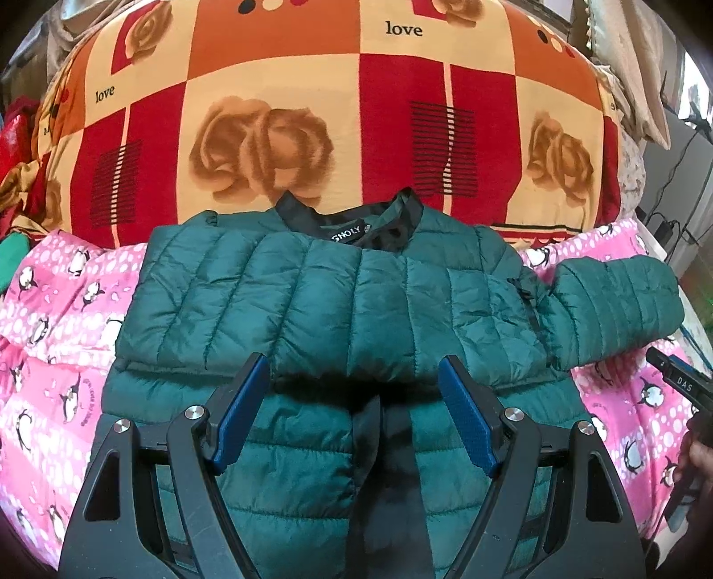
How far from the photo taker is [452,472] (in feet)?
0.49

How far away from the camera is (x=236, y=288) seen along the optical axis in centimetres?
21.1

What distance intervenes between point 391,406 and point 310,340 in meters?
0.07

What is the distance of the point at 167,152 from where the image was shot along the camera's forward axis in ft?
0.97

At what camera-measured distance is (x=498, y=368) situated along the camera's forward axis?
0.654ft

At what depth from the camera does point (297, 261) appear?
0.795ft

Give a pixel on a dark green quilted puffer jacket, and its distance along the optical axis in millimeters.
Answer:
(339, 302), 211 millimeters

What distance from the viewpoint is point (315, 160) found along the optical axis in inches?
12.72

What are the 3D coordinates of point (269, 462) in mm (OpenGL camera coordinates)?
(-52, -107, -143)

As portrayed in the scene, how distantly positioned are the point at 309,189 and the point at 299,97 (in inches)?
5.21

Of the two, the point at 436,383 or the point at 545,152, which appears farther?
the point at 545,152

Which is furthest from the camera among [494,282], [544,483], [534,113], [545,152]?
[545,152]

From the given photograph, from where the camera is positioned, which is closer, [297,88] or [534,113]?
[297,88]

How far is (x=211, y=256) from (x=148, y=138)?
27.9 centimetres

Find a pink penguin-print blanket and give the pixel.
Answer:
(49, 320)

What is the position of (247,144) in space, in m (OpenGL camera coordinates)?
(-0.139, 0.193, -0.305)

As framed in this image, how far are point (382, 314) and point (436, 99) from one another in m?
0.32

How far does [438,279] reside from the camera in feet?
0.86

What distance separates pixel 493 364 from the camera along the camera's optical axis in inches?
7.94
